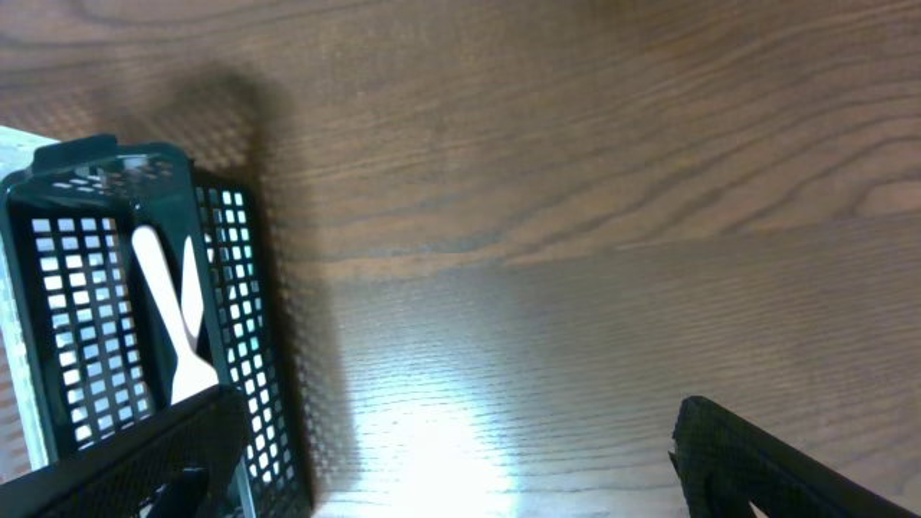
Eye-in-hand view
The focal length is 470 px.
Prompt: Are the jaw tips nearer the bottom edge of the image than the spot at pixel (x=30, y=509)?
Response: no

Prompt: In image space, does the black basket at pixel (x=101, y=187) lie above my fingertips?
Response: yes

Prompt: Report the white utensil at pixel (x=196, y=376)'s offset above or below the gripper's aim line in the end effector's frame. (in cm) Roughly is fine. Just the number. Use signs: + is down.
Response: 15

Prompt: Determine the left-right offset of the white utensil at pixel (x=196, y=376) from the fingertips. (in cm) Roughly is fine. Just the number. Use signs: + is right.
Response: -19

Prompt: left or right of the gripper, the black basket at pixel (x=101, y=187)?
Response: left

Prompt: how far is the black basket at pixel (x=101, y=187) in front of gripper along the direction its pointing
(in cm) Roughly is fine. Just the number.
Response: 22

